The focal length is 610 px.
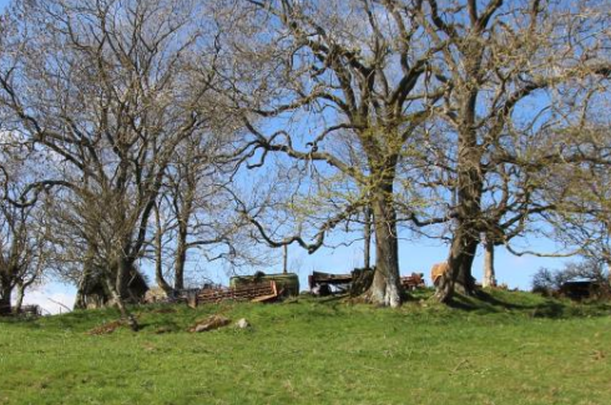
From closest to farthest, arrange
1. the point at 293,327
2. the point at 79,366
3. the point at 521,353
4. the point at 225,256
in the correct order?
1. the point at 79,366
2. the point at 521,353
3. the point at 293,327
4. the point at 225,256

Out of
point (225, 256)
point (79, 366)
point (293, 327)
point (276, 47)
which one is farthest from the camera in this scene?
point (225, 256)

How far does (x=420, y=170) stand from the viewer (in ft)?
69.5

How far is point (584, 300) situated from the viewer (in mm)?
29016

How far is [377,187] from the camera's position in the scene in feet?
73.2

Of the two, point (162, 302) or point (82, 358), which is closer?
point (82, 358)

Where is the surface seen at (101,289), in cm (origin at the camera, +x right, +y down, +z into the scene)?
(-1296, 557, 3721)

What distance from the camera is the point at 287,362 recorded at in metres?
15.1

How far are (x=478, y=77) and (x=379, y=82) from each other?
18.0ft

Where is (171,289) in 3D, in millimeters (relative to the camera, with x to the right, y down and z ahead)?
(-8467, 5527, 37163)

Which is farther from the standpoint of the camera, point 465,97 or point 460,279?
point 460,279

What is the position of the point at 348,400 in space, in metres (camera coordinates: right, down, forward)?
(0.80, 3.91, 11.73)

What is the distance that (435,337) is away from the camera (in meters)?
18.9

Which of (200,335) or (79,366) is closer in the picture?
(79,366)

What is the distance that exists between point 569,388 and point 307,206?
37.3 ft

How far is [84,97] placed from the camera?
32.6 meters

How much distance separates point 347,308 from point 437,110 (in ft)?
25.7

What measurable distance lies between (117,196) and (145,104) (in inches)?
287

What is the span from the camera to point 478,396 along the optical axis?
489 inches

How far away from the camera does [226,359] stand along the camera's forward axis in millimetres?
15040

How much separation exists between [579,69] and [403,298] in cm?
1005

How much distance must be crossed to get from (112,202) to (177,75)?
427 inches

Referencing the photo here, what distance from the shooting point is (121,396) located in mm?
10902
